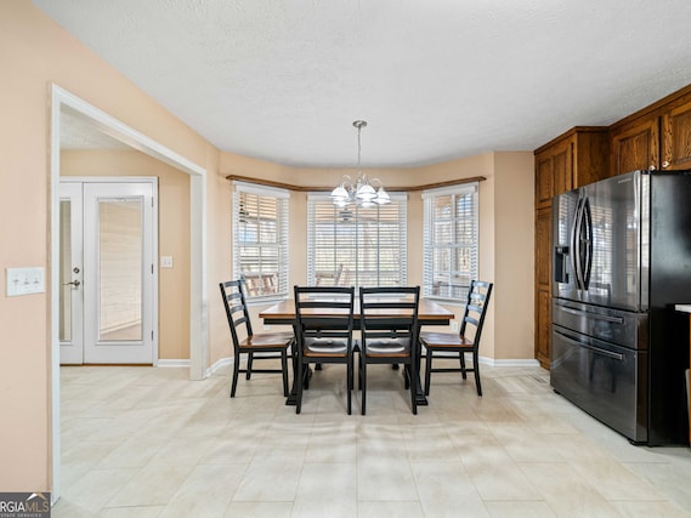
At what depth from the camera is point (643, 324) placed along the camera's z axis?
2199 millimetres

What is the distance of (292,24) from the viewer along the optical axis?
1829 mm

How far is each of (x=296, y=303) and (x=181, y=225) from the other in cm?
201

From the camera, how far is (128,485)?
1962 mm

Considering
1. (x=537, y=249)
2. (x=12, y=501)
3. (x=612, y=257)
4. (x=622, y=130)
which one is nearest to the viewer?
(x=12, y=501)

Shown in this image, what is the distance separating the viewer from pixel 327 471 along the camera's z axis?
203 centimetres

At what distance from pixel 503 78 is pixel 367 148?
1.81 metres

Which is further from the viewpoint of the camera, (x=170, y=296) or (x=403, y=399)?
(x=170, y=296)

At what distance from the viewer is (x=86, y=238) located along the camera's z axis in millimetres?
3964

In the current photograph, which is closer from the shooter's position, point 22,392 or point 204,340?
point 22,392

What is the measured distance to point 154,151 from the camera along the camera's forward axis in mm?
2823

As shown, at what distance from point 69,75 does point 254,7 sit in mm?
1106

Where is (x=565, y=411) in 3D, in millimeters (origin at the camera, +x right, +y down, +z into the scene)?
(1782, 1236, 2736)

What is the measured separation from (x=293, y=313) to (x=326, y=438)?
3.18 ft

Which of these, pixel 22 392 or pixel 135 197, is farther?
pixel 135 197

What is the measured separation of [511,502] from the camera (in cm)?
173

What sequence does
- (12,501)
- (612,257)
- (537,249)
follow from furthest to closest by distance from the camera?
(537,249) > (612,257) > (12,501)

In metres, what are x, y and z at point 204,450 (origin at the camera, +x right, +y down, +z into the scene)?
(-0.90, 1.23, 2.29)

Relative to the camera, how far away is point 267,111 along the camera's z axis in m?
2.94

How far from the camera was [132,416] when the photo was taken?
280 centimetres

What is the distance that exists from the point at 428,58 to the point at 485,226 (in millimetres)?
2422

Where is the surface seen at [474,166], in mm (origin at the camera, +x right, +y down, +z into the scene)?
(1570, -1122, 4158)

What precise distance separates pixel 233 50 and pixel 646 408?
135 inches
